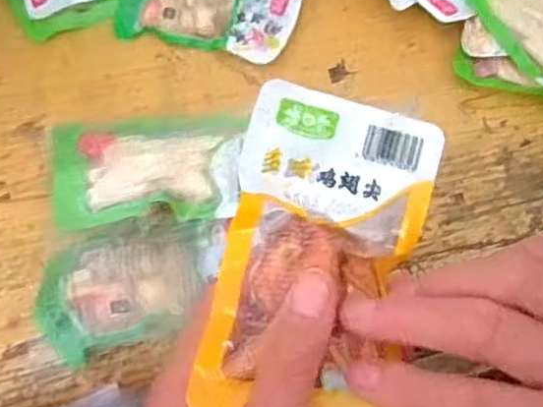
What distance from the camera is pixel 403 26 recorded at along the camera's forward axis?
0.472m

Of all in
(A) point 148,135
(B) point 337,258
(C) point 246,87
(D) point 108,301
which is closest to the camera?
(B) point 337,258

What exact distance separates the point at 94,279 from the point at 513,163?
0.867 ft

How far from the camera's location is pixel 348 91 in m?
0.444

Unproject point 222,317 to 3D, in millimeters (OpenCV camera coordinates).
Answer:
(-18, 44, 253)

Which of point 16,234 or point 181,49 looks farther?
point 181,49

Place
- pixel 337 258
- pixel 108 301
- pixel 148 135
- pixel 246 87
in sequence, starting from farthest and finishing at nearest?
1. pixel 246 87
2. pixel 148 135
3. pixel 108 301
4. pixel 337 258

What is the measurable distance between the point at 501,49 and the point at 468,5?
0.043 metres

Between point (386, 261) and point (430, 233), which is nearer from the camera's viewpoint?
point (386, 261)

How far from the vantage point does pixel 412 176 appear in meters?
0.271

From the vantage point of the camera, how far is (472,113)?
1.389 ft

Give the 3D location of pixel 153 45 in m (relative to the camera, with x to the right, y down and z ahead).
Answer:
(-0.082, -0.115, 0.489)

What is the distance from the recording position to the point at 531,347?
20.6cm

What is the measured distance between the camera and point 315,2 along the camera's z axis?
1.595 feet

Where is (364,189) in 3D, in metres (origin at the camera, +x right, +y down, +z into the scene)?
(0.041, -0.006, 0.271)

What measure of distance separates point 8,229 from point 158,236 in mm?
103

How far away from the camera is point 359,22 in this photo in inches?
18.82

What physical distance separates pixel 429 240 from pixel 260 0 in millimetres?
224

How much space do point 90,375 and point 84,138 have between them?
0.138 metres

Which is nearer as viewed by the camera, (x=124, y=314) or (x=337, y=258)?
(x=337, y=258)

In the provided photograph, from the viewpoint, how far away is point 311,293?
23.8cm

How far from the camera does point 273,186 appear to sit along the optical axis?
10.61 inches

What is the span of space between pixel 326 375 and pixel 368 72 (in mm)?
264
